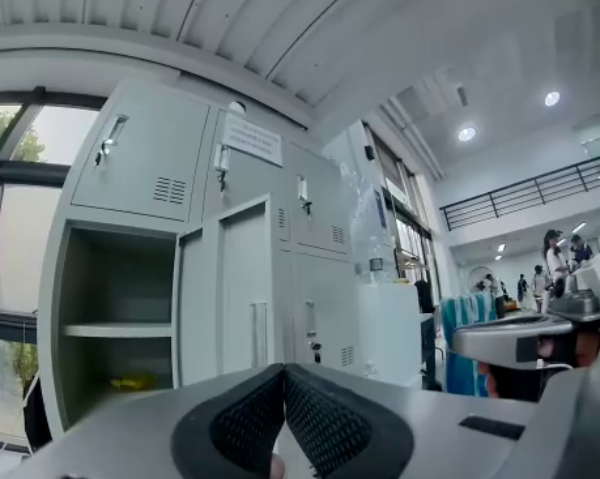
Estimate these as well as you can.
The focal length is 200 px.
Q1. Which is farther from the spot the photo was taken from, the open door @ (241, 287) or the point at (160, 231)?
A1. the point at (160, 231)

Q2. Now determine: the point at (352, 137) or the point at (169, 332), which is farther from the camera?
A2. the point at (352, 137)

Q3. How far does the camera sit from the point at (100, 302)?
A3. 458 mm

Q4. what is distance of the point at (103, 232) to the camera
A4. 309 mm

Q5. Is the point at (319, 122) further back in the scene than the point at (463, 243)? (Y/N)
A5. N

